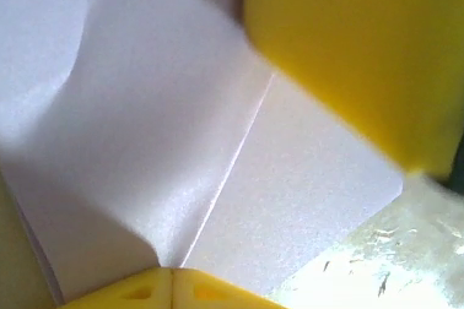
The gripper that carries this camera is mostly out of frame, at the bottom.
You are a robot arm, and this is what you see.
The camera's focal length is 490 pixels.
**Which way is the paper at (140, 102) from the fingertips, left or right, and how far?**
left 0.5 centimeters

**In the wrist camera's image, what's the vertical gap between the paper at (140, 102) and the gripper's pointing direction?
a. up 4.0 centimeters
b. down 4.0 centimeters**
a

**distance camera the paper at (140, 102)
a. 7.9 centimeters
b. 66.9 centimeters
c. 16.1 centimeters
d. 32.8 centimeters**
a

